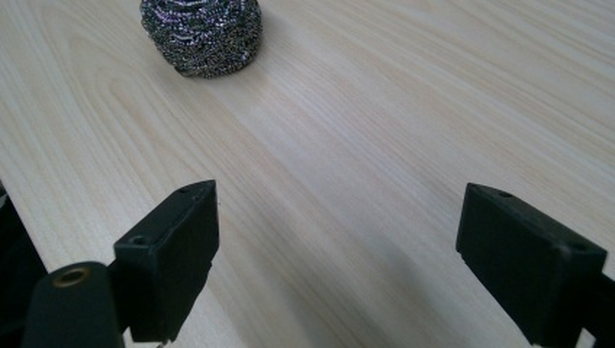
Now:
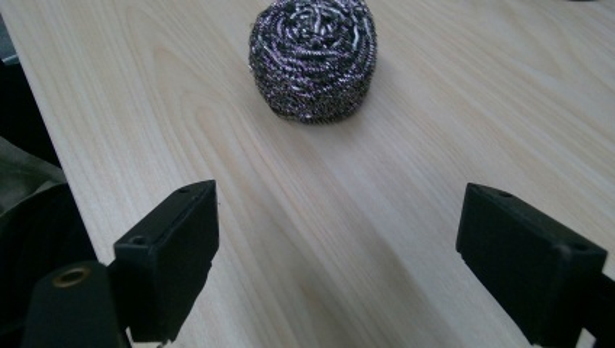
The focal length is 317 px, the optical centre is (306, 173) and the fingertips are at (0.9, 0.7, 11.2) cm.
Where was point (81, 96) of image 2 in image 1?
[2, 87]
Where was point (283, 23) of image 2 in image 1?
out of view
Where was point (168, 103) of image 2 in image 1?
[84, 81]
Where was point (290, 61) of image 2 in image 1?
[171, 14]
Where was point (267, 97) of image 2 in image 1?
[166, 57]
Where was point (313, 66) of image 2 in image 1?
[190, 15]
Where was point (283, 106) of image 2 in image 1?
[179, 61]
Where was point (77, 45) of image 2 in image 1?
out of view
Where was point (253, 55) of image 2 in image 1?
[143, 19]
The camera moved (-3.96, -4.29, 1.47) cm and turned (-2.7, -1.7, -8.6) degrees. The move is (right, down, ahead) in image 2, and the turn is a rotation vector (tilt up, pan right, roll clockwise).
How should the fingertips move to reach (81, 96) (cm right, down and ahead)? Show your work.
Match in image 1: (2, 87)
Lens distortion: small
Corrected for the turn = (2, 87) rotated by (2.7, 1.7, 8.6) degrees = (32, 30)
Parallax in y = 30 - 96 = -66 px
Pixels from centre = 30 - 173 = -143 px
Depth = (focal length × move down - pixels from centre × move ahead) / parallax = (317 × (-4.29) - (-143) × 1.47) / (-66) = (-1359.93 - (-210.21)) / (-66) = -1149.72 / (-66) = 17.4 cm
Right of the camera ≈ -12.5 cm
Down from the camera ≈ -4.3 cm
Offset = (right, down, depth) - fingertips = (-12.5, -4.3, 17.4) - (0.9, 0.7, 11.2) = (-13.4, -5.0, 6.2) cm
Is that point where the fingertips would close? no
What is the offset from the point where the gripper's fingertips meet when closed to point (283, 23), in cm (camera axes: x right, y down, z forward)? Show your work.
Match in image 1: out of view, so can't triangulate
Depth by eye ≈ 13.4 cm
Right of the camera = (x - centre x) × depth / focal length = (283 - 306) × 13.4 / 317 = -1.0 cm
Down from the camera = (y - centre y) × depth / focal length = (23 - 173) × 13.4 / 317 = -6.3 cm
Offset = (right, down, depth) - fingertips = (-1.0, -6.3, 13.4) - (0.9, 0.7, 11.2) = (-1.9, -7.0, 2.2) cm
Is that point where the fingertips would close? no
